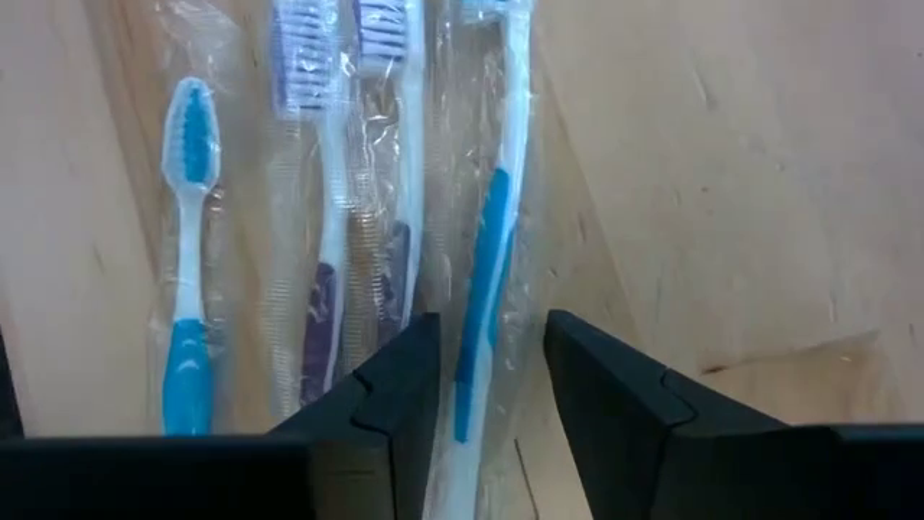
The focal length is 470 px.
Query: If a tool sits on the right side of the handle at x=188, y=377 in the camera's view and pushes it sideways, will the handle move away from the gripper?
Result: Yes.
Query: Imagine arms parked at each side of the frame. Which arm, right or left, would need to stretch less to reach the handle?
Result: Left.
